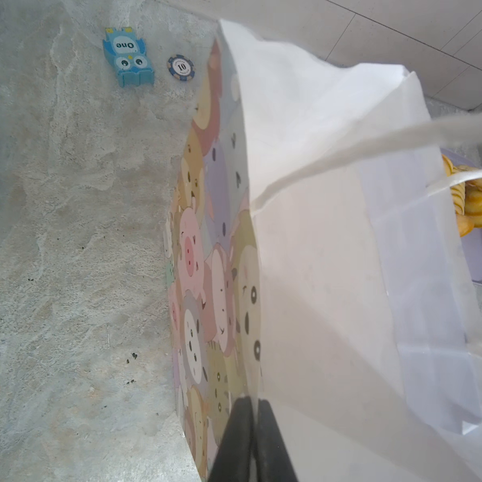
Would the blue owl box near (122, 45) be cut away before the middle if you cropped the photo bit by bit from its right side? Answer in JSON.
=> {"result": "no"}
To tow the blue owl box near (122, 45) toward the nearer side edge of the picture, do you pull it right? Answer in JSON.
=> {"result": "no"}
